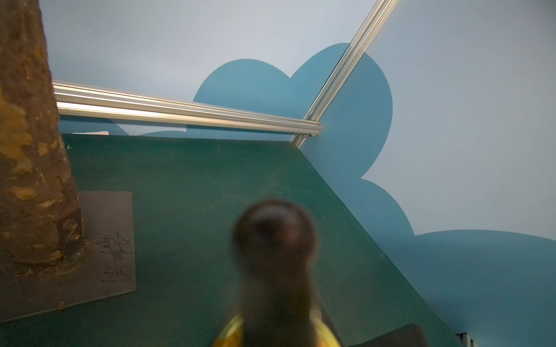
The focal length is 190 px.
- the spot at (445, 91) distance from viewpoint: 0.448 m
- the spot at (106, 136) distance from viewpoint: 0.331 m
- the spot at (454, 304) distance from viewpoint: 0.490 m
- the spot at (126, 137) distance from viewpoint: 0.350 m
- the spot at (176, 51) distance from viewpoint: 0.332 m
